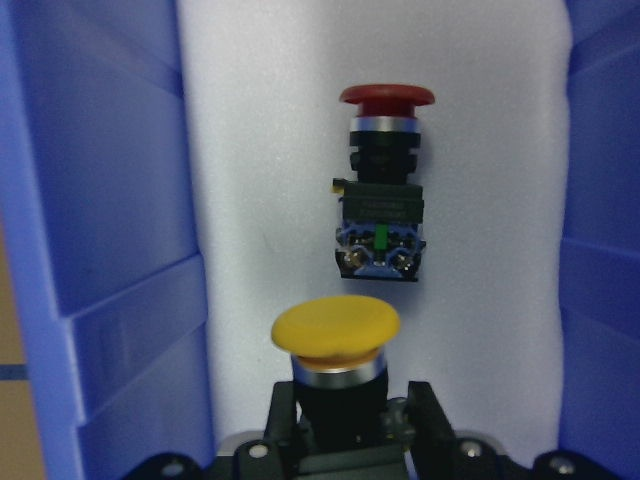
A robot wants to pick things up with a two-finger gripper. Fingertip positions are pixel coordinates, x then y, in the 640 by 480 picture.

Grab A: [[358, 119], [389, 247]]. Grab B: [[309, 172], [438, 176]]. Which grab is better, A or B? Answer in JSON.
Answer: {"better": "B", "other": "too_narrow"}

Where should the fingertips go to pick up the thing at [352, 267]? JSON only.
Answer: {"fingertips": [[308, 181], [440, 187]]}

